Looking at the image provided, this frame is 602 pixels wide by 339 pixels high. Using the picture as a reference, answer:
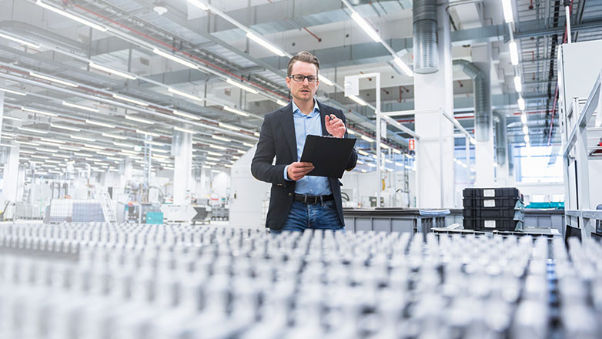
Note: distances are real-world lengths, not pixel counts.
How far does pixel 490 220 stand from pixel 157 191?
44.3ft

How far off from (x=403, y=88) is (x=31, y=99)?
12050 millimetres

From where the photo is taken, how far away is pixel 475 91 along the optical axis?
11648 millimetres

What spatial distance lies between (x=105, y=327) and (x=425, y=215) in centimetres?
473

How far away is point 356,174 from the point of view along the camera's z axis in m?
26.5

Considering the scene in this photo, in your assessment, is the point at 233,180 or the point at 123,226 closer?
the point at 123,226

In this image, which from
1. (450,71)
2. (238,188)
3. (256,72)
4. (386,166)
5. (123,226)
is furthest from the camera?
(386,166)

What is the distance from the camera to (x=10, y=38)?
845cm

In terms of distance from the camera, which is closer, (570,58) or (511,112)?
(570,58)

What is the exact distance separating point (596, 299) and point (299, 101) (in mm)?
1346

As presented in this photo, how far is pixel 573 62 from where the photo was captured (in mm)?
3834

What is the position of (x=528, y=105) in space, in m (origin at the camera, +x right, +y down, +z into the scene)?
(8.40, -2.37, 15.87)

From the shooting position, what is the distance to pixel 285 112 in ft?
5.40

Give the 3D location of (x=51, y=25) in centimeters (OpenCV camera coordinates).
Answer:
(-582, -334, 1001)

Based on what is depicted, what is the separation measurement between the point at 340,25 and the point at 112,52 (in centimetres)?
560

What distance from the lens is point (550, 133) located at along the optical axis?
17.0 m

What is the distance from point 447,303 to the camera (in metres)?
0.37

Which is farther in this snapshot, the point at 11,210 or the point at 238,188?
the point at 11,210

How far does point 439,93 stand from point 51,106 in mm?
12496

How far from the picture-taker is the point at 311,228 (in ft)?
4.99

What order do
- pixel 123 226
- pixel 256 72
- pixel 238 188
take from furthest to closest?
pixel 256 72 > pixel 238 188 > pixel 123 226

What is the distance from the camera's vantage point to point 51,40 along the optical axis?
30.1 ft

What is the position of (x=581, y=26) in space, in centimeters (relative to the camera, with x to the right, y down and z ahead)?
(537, -273, 823)
